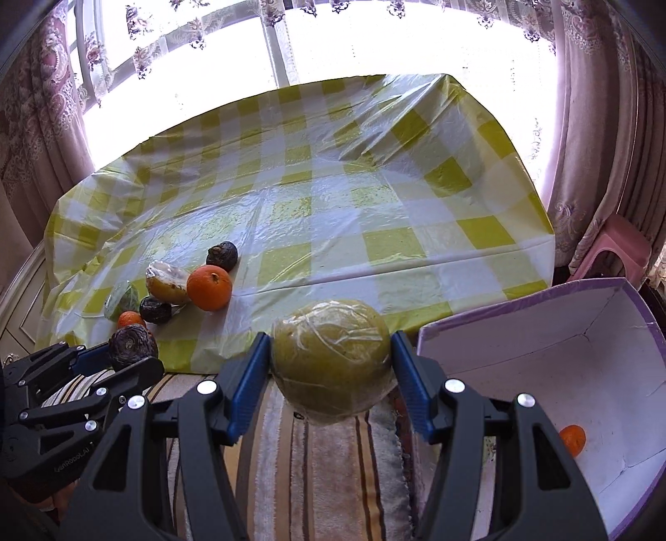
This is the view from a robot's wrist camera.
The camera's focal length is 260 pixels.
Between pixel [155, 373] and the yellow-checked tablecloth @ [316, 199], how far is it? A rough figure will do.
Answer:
Roughly 12 in.
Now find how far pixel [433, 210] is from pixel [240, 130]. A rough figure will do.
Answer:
Roughly 21 in.
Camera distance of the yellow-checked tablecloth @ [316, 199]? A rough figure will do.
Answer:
Roughly 14 in.
